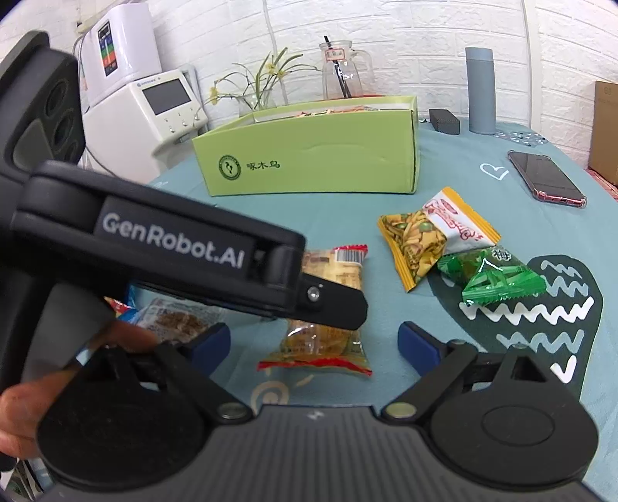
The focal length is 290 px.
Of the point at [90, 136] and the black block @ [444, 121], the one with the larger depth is the point at [90, 136].
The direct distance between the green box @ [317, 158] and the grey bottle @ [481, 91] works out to 40.6 centimetres.
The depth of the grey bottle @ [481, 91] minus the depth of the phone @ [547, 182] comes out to 16.4 centimetres.
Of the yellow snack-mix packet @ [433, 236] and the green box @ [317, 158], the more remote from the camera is the green box.
